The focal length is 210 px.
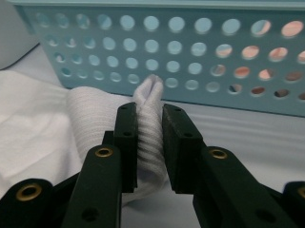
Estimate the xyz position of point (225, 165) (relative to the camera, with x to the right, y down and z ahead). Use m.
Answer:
(0.022, 0.016, 0.066)

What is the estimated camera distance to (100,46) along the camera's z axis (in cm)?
14.4

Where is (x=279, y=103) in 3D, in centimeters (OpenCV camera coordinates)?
(8.9, -0.7, 15.5)

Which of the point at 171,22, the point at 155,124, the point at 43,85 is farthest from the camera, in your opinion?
the point at 43,85

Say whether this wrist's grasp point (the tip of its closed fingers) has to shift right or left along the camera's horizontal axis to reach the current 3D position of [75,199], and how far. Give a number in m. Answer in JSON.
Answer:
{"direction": "left", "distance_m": 0.016}

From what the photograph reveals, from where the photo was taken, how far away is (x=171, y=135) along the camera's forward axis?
0.082 meters

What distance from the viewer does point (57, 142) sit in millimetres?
150

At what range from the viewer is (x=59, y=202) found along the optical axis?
5.9 centimetres

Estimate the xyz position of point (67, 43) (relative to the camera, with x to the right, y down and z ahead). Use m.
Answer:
(-0.062, -0.052, 0.146)

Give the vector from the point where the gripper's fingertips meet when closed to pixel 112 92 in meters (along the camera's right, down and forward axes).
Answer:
(-0.033, -0.025, 0.067)

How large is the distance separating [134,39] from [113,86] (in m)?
0.051

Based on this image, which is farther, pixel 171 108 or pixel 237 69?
pixel 237 69

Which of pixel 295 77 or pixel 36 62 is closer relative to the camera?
pixel 295 77

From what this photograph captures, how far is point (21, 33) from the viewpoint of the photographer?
0.210 meters

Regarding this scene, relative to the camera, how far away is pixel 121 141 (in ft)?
0.237

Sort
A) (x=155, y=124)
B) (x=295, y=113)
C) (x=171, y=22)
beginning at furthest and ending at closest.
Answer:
(x=295, y=113), (x=171, y=22), (x=155, y=124)

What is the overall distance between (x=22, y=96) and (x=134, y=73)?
4.44 inches

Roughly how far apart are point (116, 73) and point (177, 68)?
0.159ft

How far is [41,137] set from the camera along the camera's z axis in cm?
15.4

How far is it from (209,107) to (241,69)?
4.1cm

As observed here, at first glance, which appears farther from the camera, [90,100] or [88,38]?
[88,38]

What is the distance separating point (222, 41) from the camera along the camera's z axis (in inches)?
4.93

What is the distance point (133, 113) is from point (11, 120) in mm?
133

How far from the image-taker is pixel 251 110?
0.167 metres

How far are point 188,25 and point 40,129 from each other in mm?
133

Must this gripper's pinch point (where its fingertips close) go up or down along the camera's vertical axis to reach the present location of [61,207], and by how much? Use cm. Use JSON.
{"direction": "down", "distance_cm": 2.1}

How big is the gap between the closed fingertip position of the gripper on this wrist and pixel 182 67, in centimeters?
5.6
